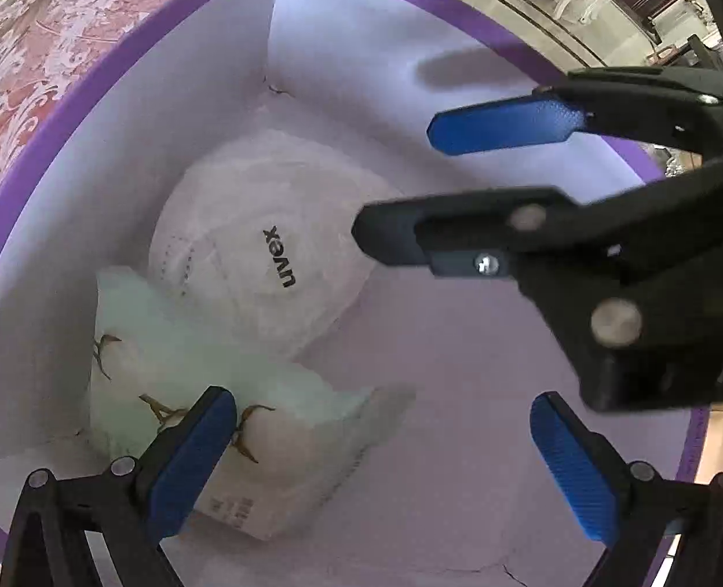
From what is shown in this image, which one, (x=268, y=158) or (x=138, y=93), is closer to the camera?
(x=138, y=93)

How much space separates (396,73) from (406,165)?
0.229 feet

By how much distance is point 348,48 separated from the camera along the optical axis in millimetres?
198

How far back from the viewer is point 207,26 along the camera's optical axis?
5.17 inches

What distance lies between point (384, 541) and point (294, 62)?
33.8cm

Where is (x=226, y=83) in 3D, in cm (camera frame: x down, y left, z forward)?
(-13.6, 9.0, 19.1)

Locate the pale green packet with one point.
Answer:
(203, 388)

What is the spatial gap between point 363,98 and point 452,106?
2.63 inches

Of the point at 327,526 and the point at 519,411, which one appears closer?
the point at 327,526

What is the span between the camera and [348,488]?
0.191 m

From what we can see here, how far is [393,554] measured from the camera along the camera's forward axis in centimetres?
18.7

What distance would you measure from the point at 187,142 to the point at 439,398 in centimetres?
22.4

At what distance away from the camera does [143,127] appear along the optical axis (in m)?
0.137

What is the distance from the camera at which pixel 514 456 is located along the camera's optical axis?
22.2cm

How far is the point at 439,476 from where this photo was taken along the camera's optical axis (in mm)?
206

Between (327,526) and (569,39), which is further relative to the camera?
(569,39)

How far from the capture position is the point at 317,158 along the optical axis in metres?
0.197

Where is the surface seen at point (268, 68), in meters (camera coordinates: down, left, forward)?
(-0.175, 0.075, 0.231)
